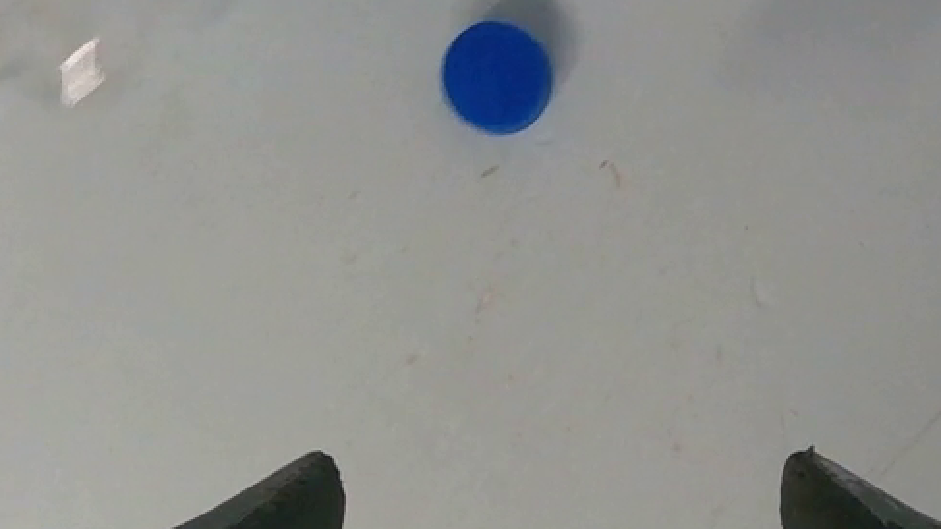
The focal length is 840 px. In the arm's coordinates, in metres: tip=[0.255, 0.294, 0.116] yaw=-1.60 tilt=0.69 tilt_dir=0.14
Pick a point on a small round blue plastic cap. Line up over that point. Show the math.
Small round blue plastic cap: pixel (495, 70)
Where the gripper would land: (610, 354)
Gap right in the image ~ -0.030 m
Gap up in the image ~ 0.082 m
Image right, in the arm's axes = (cos(yaw), sin(yaw)) = (cos(-1.60), sin(-1.60)) = (-0.029, -1.000)
Image up, in the arm's axes = (-sin(yaw), cos(yaw)) = (1.000, -0.029)
Move = gap right * image right + gap up * image up = -0.030 * (-0.029, -1.000) + 0.082 * (1.000, -0.029) = (0.083, 0.028) m
Goal = tip + move = (0.255, 0.294) + (0.083, 0.028) = (0.338, 0.322) m
Distance to move = sqrt(0.083**2 + 0.028**2) = 0.088 m
Lined up before the move (within 0.02 m)? 0.088 >= 0.02, so no
